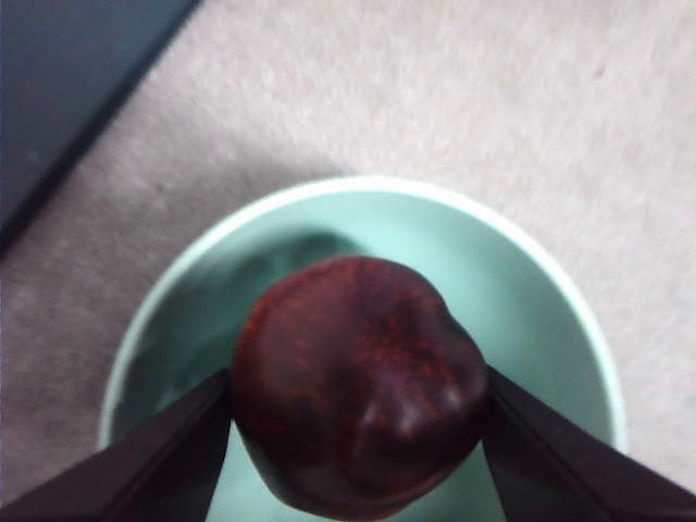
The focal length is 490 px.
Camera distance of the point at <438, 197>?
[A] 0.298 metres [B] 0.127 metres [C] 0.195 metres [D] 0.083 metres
[B]
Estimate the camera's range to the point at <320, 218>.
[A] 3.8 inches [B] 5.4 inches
[B]
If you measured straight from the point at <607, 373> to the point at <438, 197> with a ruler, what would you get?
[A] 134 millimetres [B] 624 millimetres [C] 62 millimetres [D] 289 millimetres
[C]
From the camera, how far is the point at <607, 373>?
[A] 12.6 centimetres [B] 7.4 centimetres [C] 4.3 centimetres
[A]
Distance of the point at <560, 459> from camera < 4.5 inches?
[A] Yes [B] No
[A]
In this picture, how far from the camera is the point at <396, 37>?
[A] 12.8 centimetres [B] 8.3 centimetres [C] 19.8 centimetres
[C]
